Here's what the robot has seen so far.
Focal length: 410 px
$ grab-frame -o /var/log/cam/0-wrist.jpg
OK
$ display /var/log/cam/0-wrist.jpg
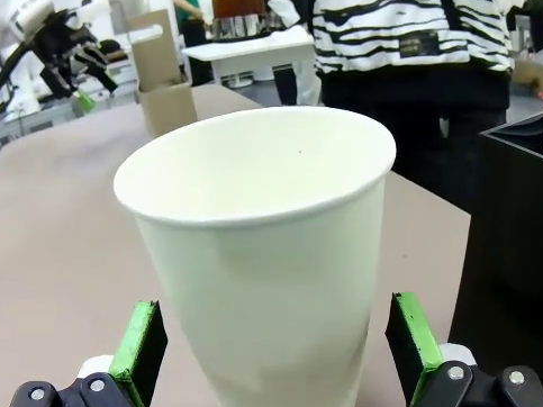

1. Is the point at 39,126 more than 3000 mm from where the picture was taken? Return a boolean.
False
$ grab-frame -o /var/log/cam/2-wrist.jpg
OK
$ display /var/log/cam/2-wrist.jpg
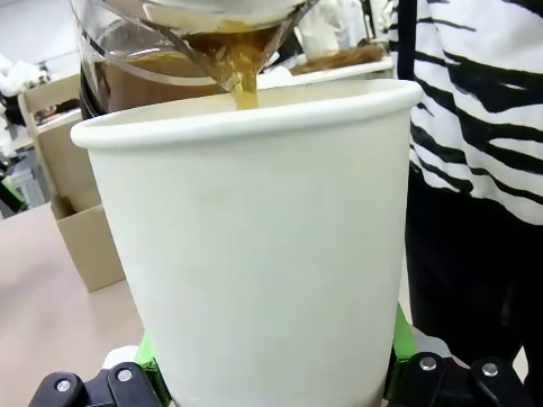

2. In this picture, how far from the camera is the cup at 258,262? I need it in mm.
70 mm
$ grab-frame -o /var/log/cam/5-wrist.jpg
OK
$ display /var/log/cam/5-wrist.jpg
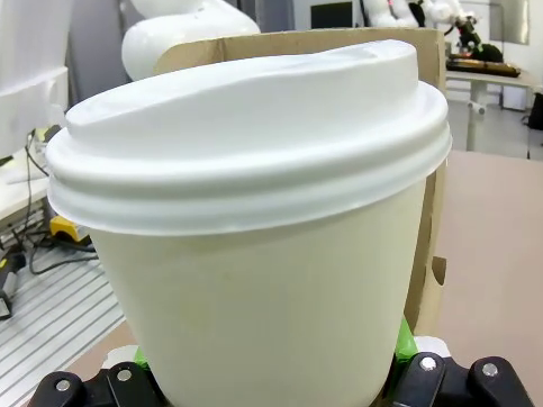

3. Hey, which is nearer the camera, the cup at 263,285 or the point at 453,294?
The cup at 263,285
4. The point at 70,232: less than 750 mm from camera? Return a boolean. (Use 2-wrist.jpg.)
True
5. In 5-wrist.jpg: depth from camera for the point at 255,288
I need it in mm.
64 mm
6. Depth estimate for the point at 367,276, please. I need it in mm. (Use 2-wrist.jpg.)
79 mm
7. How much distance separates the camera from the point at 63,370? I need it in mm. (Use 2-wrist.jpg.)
300 mm
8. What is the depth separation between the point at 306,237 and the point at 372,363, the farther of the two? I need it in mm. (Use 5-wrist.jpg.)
24 mm
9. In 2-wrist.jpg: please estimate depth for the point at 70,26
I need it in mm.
4999 mm
